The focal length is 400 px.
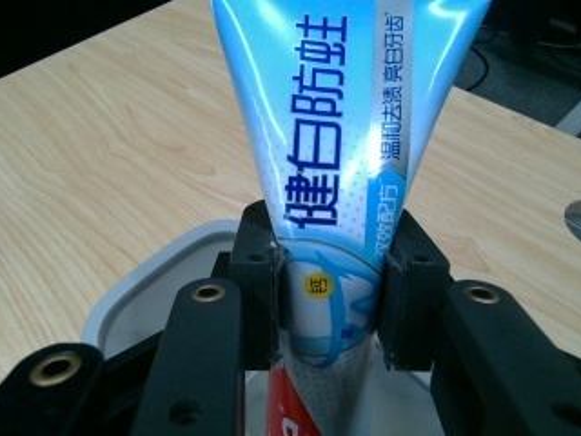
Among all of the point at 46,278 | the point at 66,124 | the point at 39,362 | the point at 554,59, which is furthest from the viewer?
the point at 554,59

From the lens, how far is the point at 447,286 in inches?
3.00

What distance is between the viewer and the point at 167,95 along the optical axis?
1.305ft

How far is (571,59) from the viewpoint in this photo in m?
1.483

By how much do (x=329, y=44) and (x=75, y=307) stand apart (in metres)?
0.252

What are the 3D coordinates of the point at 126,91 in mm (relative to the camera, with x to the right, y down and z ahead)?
(-169, -130, 405)

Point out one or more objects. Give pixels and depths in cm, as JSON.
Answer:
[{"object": "blue-and-white plastic toothpaste tube", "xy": [342, 137], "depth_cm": 8.2}]

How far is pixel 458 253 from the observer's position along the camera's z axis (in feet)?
0.903

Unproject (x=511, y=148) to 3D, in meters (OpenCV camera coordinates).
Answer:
(0.188, -0.060, 0.336)

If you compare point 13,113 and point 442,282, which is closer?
point 442,282

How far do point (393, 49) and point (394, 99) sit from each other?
10 mm

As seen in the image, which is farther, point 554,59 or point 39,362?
point 554,59

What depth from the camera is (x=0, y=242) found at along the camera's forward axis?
0.295 m

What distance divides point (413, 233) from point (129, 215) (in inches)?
10.46

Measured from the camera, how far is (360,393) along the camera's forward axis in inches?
3.49

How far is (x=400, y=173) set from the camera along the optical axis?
8.2 cm

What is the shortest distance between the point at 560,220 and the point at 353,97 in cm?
27.9

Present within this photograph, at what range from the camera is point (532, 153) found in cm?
33.1
